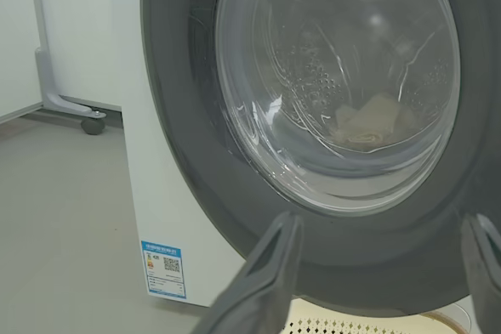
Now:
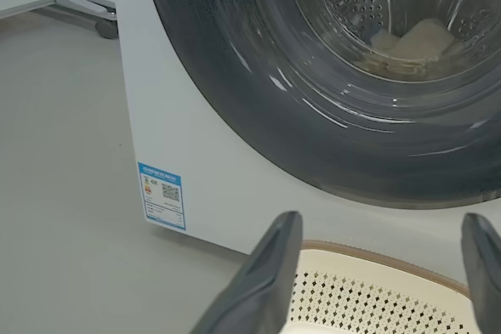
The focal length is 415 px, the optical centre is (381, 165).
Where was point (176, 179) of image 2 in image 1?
[176, 252]
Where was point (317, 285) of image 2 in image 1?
[311, 331]
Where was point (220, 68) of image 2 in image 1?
[215, 152]
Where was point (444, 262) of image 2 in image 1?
hidden
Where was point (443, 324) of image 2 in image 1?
out of view
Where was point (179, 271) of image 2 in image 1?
out of view
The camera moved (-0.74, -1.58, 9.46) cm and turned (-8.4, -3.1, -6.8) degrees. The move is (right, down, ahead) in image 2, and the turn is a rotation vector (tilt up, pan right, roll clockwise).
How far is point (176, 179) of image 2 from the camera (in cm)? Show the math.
In image 1: (176, 252)
Lens distortion: small
Without the rotation = (176, 252) rotated by (8.4, 3.1, 6.8) degrees = (201, 166)
Shift in x = 201 - 176 = 25 px
Pixels from centre = 201 - 381 = -180 px
Depth = (focal length * move right - pixels from centre * move ahead) / shift = (415 * (-0.74) - (-180) * 9.46) / 25 = (-307.1 - (-1702.8)) / 25 = 1395.7 / 25 = 55.8 cm
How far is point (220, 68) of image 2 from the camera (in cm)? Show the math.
In image 1: (215, 152)
Lens distortion: small
Without the rotation = (215, 152) rotated by (8.4, 3.1, 6.8) degrees = (244, 73)
Shift in x = 244 - 220 = 24 px
Pixels from centre = 244 - 381 = -137 px
Depth = (focal length * move right - pixels from centre * move ahead) / shift = (415 * (-0.74) - (-137) * 9.46) / 24 = (-307.1 - (-1296.02)) / 24 = 988.92 / 24 = 41.2 cm
